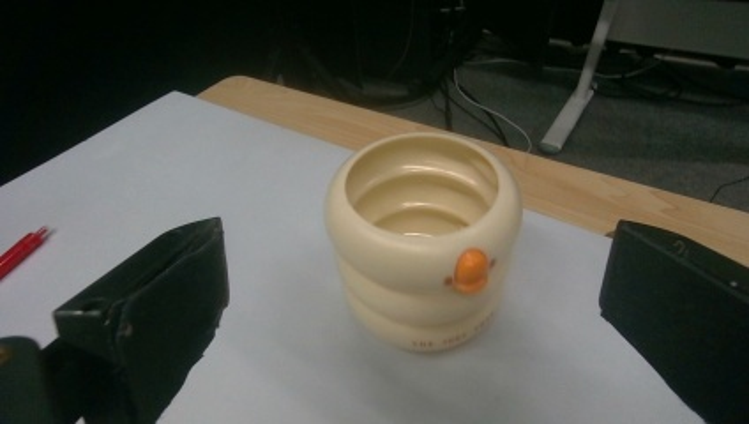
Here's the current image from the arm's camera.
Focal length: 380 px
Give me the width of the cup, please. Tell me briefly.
Somewhere near 0.089 metres.
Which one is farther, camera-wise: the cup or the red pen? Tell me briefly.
The red pen is more distant.
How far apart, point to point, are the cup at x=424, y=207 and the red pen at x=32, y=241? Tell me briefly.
About 0.330 metres.
